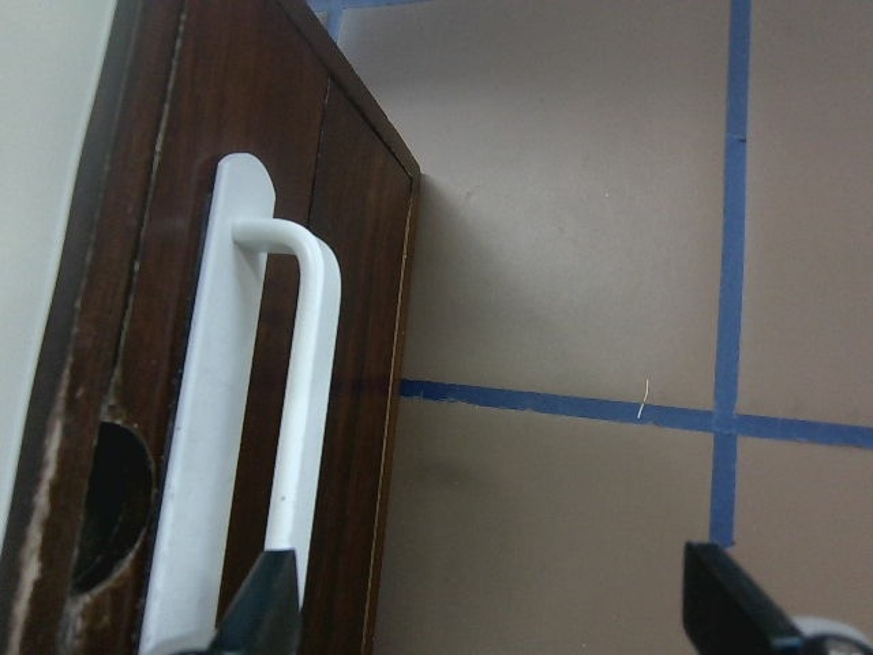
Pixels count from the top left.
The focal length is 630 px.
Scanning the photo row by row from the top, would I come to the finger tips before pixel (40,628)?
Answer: Yep.
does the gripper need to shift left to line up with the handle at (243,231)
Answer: yep
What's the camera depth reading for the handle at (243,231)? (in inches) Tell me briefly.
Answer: Roughly 7.3 inches.
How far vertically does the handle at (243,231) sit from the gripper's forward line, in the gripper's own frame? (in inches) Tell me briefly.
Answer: The handle at (243,231) is 3.3 inches up.
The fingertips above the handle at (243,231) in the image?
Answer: Nope.
